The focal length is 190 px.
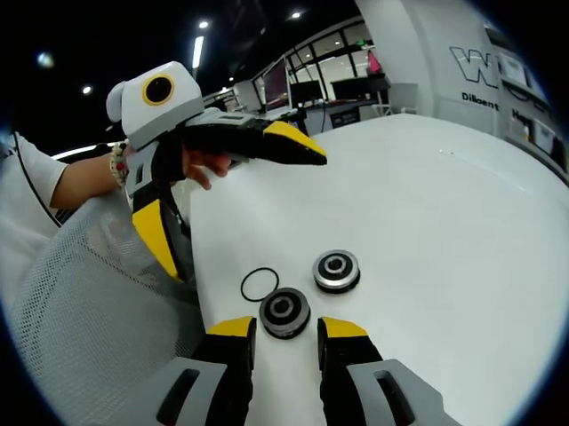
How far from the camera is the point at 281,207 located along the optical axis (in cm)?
30.1

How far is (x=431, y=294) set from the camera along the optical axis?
12.3 centimetres

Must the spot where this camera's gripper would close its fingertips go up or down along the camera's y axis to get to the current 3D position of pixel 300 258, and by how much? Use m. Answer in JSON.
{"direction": "up", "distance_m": 0.024}

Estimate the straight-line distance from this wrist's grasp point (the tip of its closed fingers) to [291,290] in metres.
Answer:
0.028

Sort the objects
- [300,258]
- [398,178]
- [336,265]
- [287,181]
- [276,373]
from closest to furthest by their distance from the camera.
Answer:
1. [276,373]
2. [336,265]
3. [300,258]
4. [398,178]
5. [287,181]

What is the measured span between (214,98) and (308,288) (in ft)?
18.517

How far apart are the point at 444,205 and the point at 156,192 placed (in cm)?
31.9

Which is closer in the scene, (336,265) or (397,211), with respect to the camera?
(336,265)

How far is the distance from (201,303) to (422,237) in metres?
0.266

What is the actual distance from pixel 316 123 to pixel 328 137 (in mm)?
1510

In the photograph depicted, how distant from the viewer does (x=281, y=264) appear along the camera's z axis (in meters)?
0.207

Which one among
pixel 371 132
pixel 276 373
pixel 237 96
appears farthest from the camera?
pixel 237 96

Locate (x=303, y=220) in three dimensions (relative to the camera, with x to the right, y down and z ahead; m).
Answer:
(0.023, -0.006, 0.258)

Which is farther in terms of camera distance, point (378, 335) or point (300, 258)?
point (300, 258)

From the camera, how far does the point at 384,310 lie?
13.2cm

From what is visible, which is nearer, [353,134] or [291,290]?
[291,290]

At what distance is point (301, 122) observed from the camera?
2.438ft

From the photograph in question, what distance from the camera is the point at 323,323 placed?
9.3 cm

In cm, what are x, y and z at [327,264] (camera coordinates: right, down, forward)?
(3.6, 3.5, 16.2)

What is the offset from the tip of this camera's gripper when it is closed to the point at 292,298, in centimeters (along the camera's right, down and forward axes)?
(0.1, -0.2, 2.0)

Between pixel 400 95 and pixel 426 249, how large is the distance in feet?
7.891

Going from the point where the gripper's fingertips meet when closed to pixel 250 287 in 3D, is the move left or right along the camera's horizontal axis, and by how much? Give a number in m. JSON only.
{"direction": "left", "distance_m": 0.043}

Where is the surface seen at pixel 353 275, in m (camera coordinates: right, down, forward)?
(0.056, 0.043, 0.148)

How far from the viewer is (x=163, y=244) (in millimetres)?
79

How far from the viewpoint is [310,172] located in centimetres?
37.7

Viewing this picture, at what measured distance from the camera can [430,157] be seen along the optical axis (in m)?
0.310

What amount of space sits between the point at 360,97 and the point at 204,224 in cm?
291.3
